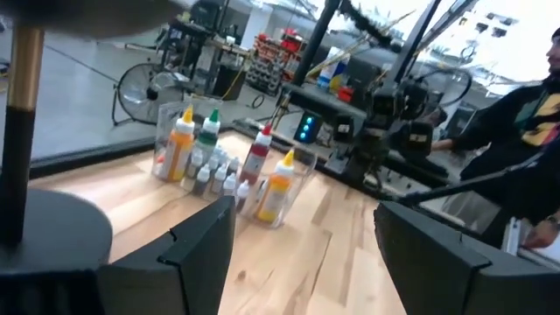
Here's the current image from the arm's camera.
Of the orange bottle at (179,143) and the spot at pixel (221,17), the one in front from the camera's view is the orange bottle at (179,143).
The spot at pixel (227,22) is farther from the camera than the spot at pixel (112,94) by 0.49m.
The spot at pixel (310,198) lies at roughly 0.45m from the camera.
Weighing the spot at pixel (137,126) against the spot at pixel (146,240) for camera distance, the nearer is the spot at pixel (146,240).
